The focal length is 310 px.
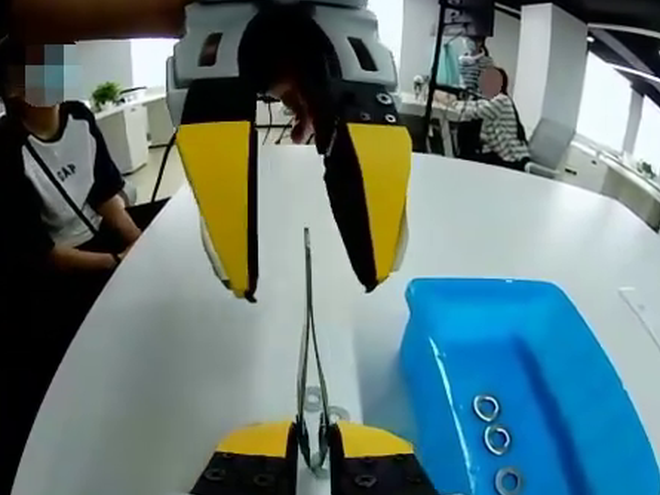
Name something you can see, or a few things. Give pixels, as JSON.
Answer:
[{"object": "tweezers", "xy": [304, 343]}]

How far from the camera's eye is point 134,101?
2802mm

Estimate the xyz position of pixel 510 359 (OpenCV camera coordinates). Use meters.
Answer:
(0.129, 0.075, 0.185)

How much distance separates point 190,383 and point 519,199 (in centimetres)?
55.4

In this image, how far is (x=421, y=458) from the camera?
128mm

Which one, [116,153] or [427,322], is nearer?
[427,322]

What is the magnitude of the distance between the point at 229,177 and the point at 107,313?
20.4cm

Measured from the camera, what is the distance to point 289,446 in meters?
0.082

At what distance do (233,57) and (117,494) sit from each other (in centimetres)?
19.9

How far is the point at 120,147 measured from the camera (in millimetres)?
2523

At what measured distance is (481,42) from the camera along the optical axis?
142.1cm

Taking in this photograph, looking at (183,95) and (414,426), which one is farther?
(414,426)

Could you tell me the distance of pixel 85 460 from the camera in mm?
101

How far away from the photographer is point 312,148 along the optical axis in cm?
59.4

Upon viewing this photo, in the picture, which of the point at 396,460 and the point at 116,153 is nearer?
the point at 396,460

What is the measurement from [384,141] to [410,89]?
168.69 inches

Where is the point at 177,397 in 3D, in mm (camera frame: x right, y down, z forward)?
(-87, 84, 149)

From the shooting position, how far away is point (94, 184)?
2.117 feet
